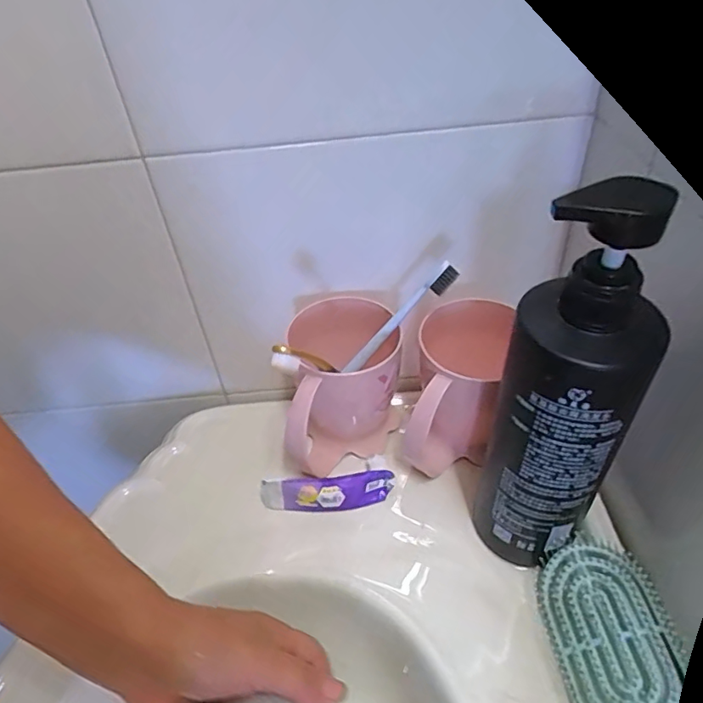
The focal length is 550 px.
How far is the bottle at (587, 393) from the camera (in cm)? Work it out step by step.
Opposite edges: (626, 175), (541, 564)
True size ≈ 23.8 cm
Size in the image = √((626 - 541)² + (564 - 175)²) = 398 px
Distance from the camera = focal length · true size / size in the image = 550 · 23.8 / 398 = 32.9 cm
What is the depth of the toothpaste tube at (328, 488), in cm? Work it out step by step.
Opposite edges: (261, 499), (393, 486)
True size ≈ 10.8 cm
Size in the image = √((393 - 261)² + (499 - 486)²) = 133 px
Distance from the camera = focal length · true size / size in the image = 550 · 10.8 / 133 = 44.7 cm
